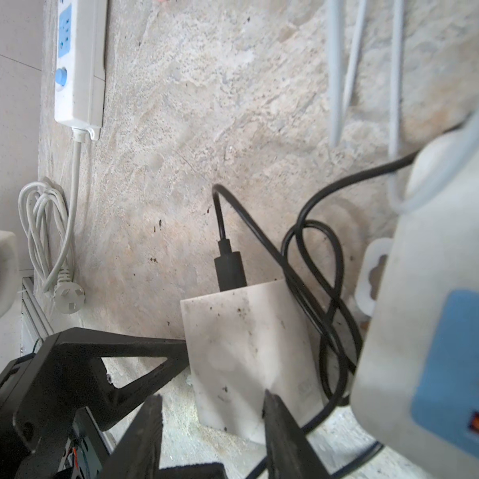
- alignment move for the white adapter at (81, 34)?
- left by 10.7 cm / up by 14.3 cm
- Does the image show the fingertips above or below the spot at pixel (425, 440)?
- above
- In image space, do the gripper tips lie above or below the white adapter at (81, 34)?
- below
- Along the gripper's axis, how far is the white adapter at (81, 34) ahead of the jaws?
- approx. 22.3 cm
